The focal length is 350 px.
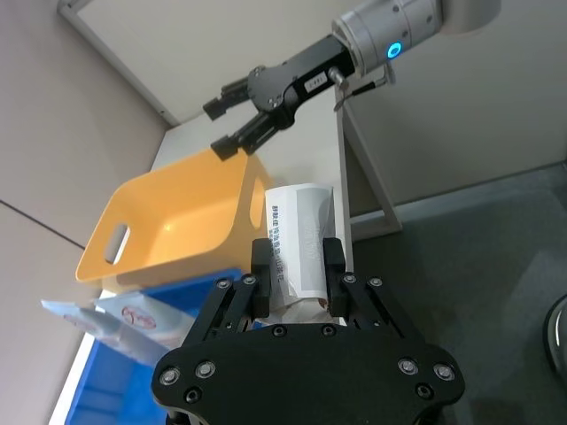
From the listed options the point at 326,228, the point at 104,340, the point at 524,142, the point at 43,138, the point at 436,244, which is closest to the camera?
the point at 326,228

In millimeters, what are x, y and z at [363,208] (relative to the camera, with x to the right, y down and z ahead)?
(255, -16, 1102)

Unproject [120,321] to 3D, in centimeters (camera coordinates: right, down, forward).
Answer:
(-18.6, 12.4, 39.5)

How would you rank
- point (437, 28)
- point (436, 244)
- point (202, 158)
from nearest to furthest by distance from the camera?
point (437, 28) < point (202, 158) < point (436, 244)

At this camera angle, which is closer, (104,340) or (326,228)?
(326,228)

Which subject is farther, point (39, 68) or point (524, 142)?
point (524, 142)

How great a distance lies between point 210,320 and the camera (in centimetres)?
13.6

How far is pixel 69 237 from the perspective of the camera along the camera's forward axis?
2.236ft

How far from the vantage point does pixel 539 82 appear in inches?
29.17

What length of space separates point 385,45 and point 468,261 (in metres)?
0.871

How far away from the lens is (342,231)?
467mm

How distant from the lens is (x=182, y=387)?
99 mm

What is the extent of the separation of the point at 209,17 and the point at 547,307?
3.283ft

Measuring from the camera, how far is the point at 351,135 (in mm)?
860

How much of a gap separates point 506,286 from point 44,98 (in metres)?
1.143

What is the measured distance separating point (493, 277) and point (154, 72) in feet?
3.270

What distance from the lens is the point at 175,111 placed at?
871 mm

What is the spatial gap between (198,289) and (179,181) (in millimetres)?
195

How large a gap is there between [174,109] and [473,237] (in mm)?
909

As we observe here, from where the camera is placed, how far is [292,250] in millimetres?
162

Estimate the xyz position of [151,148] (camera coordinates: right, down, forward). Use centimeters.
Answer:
(-33.3, -16.6, 88.5)

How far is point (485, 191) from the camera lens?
1.095m

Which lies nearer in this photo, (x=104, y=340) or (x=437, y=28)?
(x=437, y=28)
